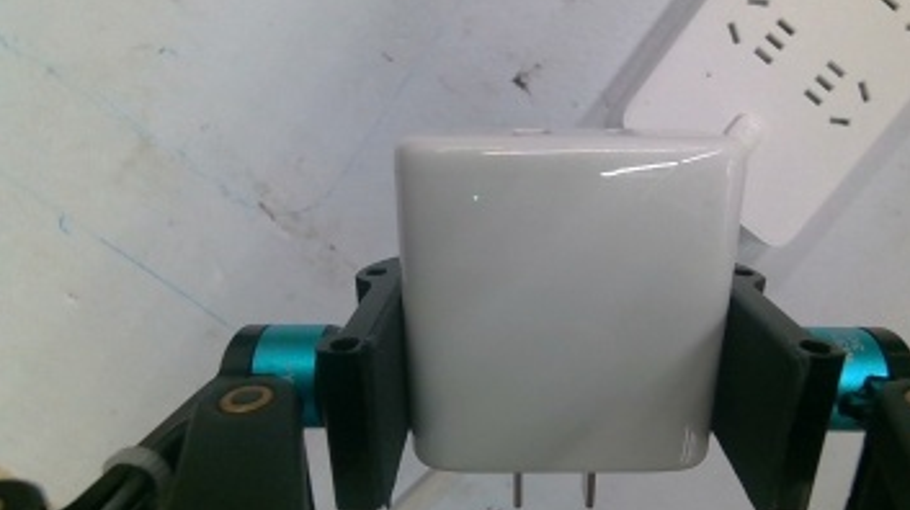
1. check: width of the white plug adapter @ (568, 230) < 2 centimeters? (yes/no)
no
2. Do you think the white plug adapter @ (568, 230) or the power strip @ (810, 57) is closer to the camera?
the white plug adapter
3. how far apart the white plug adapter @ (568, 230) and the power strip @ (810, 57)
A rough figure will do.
18 centimeters
